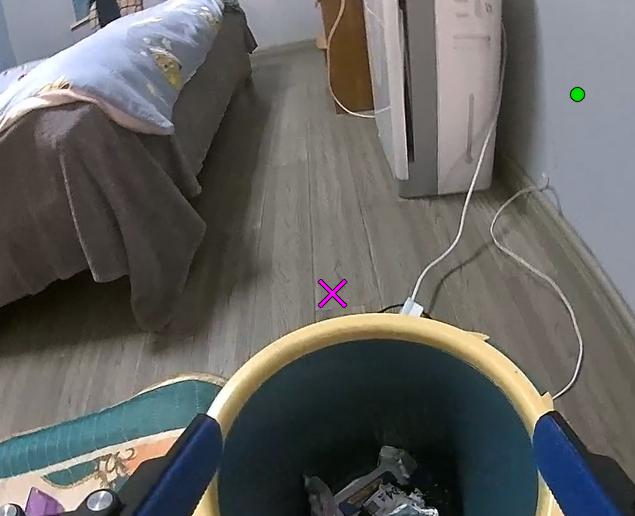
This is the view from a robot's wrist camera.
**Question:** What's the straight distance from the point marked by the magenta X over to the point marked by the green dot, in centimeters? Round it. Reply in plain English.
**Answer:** Roughly 58 cm in a straight line.

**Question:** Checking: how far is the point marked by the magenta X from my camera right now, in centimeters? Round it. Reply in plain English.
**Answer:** The camera is 72 cm from the point marked by the magenta X.

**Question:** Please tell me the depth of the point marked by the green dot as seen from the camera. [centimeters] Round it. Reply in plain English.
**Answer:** The point marked by the green dot sits about 52 cm away.

